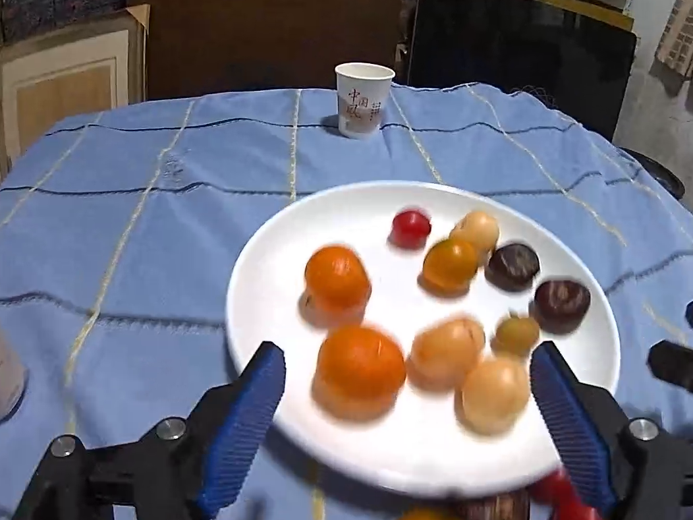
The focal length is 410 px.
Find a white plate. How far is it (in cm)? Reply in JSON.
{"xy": [417, 451], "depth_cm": 19.4}
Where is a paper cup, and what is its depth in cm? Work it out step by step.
Pixel: (363, 86)
Opposite edges: (337, 100), (387, 100)
Size in pixels = 387 - 337 = 50 px
Physical size ≈ 5.9 cm
Distance = focal length × physical size / size in pixels = 410 × 5.9 / 50 = 48.4 cm
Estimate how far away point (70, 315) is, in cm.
21.0
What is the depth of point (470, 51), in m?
1.242
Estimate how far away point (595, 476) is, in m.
0.067
